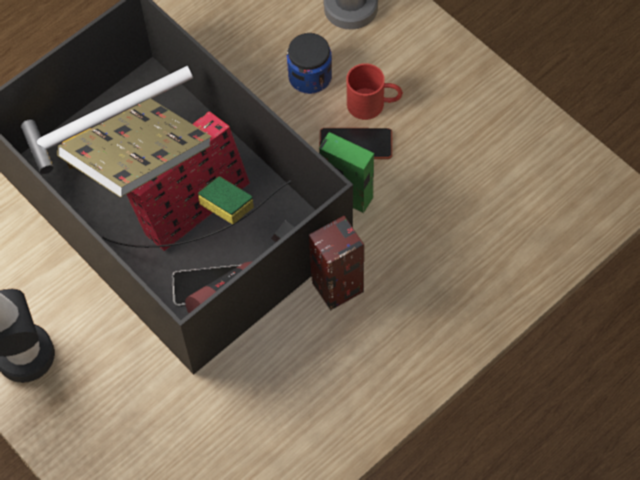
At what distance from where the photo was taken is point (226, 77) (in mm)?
2686

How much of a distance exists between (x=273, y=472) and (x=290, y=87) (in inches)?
31.94

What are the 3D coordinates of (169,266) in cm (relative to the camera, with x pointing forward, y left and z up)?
(272.9, 28.5, -5.0)

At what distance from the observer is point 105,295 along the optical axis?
2707mm

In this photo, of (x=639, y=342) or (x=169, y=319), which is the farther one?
(x=639, y=342)

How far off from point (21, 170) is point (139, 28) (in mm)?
402

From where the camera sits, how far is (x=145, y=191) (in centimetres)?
260.7

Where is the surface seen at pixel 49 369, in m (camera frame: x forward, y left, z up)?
(2.640, 0.496, -0.237)

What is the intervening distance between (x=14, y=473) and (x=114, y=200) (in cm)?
92.5

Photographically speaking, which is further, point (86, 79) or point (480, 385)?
point (480, 385)

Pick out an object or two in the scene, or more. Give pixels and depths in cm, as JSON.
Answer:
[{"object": "box", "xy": [337, 262], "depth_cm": 252.3}]

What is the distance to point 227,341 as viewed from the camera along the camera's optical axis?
2635mm

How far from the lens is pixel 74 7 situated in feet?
13.21

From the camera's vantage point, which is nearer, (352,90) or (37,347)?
(37,347)

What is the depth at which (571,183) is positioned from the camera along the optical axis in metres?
2.80

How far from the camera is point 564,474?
3365mm

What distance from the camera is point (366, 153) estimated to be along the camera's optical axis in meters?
2.64

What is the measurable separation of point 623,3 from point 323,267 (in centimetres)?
180.0
